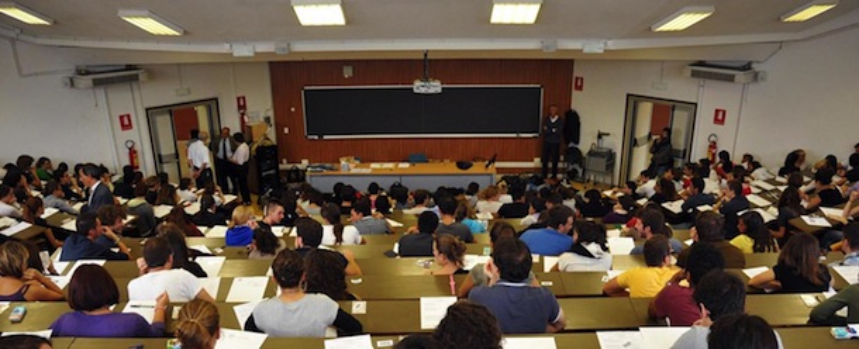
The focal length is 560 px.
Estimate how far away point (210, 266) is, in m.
4.102
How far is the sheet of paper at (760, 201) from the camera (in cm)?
679.7
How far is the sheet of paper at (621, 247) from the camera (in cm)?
463.7
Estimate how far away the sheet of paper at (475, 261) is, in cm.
417.6
